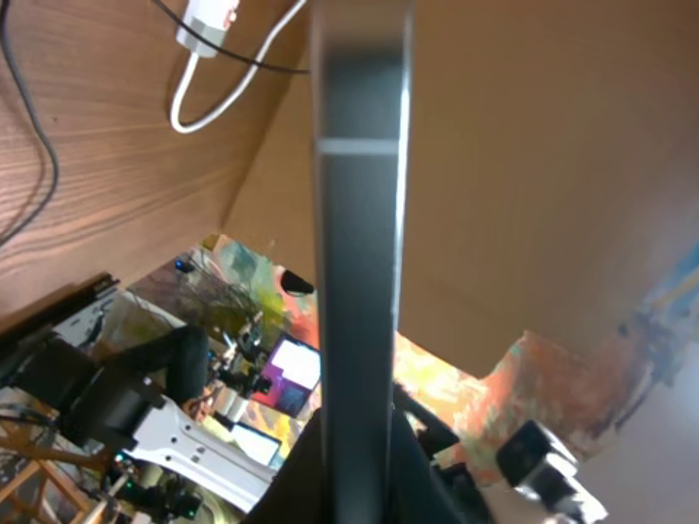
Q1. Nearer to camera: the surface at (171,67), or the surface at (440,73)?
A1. surface at (171,67)

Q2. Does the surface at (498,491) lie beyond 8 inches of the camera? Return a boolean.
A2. True

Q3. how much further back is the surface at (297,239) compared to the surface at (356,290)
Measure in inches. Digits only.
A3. 36.9

